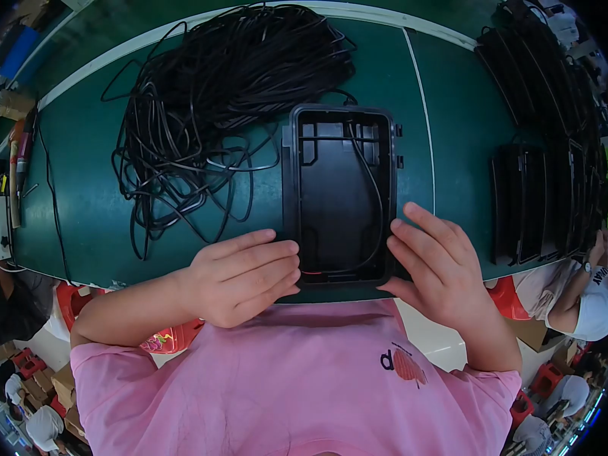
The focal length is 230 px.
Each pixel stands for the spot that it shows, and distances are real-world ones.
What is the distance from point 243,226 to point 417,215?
18.7cm

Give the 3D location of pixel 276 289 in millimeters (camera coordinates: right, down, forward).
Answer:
(-23, 53, 195)

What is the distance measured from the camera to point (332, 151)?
0.230 m

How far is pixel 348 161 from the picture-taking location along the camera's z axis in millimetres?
234

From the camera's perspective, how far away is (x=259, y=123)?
0.823 ft

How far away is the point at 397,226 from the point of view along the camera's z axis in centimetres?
20.6

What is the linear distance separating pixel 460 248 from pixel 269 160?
8.72 inches

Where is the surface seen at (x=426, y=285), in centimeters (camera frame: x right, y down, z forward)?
(11.0, 5.1, 18.3)

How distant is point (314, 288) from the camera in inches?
9.08

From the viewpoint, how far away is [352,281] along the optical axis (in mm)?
230

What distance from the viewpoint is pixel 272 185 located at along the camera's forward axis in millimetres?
259

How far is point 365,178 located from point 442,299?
0.146m

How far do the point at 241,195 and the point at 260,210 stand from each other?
2.8 centimetres

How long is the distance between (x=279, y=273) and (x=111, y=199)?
277mm

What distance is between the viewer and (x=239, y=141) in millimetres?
253

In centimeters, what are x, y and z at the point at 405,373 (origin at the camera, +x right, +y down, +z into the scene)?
(9.7, 13.6, 17.3)

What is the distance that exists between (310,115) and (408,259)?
0.171m

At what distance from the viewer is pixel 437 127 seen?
0.259m
